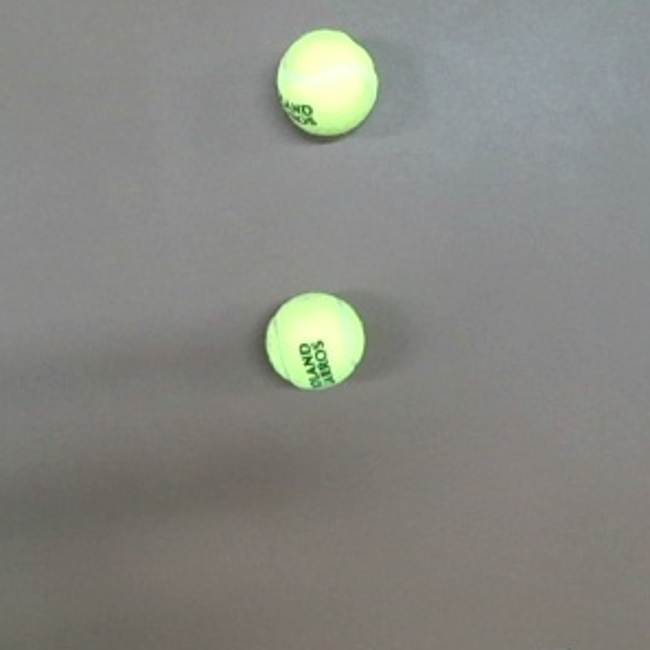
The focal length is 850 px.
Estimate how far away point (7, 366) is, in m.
0.641
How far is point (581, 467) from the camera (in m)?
0.647
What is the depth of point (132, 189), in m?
0.614
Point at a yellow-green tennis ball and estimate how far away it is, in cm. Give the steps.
Location: (316, 344)
Edge pixels: (265, 341), (364, 341)
Apparent span = 364 - 265 = 99 px
Actual span ≈ 6.8 cm
Depth = focal length · actual span / apparent span = 850 · 6.8 / 99 = 58.4 cm
